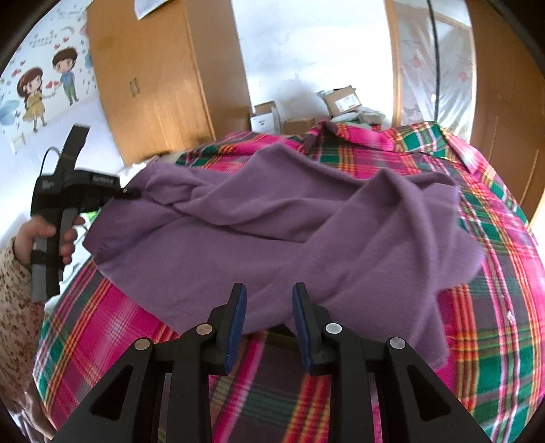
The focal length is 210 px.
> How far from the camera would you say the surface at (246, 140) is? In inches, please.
Seen from the camera, the surface at (246, 140) lies at a depth of 18.9 inches.
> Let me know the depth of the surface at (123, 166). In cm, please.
The range from the camera to the surface at (123, 166) is 118.0 centimeters.
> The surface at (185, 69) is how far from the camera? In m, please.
Seen from the camera, the surface at (185, 69) lies at a depth of 0.672 meters.
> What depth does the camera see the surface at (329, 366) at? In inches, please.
Relative to the camera, the surface at (329, 366) sits at a depth of 2.5 inches.
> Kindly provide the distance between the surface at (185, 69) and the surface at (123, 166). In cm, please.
The direct distance between the surface at (185, 69) and the surface at (123, 166) works out to 88.5 centimeters.
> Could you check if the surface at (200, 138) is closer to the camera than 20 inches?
No.
